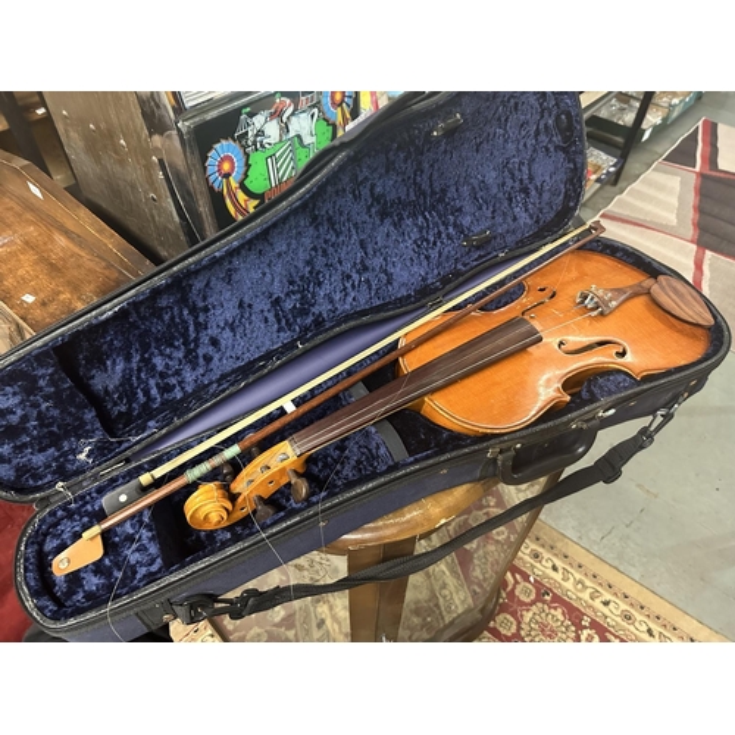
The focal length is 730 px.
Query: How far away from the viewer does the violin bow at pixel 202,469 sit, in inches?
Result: 26.3 inches.
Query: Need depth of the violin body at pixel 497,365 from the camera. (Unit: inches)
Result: 30.5 inches.
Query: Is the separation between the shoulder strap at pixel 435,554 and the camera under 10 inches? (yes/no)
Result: No.
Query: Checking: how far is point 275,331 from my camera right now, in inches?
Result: 31.7 inches.
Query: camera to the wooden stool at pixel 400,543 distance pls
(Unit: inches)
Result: 27.8 inches.
